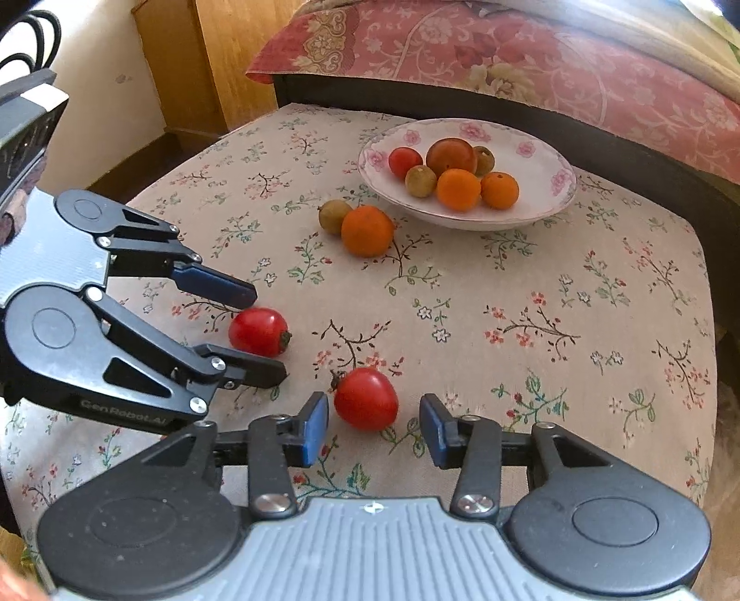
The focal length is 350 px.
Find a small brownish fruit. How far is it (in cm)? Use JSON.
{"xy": [334, 216], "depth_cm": 23.9}
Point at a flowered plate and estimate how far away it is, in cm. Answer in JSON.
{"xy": [536, 185], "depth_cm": 25.6}
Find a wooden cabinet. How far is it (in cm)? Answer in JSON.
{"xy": [217, 60], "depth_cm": 59.8}
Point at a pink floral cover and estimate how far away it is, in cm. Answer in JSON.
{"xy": [508, 51], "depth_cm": 26.0}
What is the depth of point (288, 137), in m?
0.378
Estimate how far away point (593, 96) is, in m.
0.234
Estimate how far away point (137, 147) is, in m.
0.891
